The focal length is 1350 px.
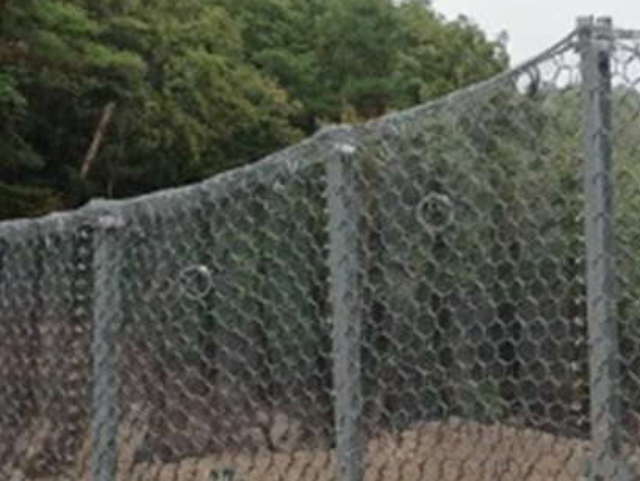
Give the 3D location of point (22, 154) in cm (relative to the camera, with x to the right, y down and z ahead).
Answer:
(-387, -112, 1738)

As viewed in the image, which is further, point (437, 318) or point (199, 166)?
point (199, 166)

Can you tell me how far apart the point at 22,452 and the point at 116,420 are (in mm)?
869

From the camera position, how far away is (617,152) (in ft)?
13.5

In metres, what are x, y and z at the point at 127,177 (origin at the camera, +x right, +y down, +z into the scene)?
(-2.82, -0.92, 19.63)

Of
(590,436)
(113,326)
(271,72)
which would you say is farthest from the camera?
(271,72)

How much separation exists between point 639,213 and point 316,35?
21024 millimetres

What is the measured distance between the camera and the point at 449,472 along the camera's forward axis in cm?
447

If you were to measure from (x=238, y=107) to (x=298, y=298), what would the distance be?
15069 mm

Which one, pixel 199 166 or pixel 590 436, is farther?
pixel 199 166

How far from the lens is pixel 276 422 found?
5193 mm

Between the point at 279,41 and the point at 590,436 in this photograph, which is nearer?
the point at 590,436

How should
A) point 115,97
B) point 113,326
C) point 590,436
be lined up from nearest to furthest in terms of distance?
point 590,436
point 113,326
point 115,97

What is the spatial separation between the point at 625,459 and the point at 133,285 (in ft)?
8.89

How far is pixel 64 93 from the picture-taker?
18430 mm

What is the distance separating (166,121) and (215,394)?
1401 cm

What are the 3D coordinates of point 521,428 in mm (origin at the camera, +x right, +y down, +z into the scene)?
(628, 586, 4218)

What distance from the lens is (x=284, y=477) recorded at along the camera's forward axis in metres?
5.09

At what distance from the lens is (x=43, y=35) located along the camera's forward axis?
1584 cm

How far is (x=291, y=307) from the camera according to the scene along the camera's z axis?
5.16m

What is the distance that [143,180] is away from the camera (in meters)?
19.7

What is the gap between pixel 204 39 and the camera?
2136cm

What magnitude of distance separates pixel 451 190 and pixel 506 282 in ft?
1.38
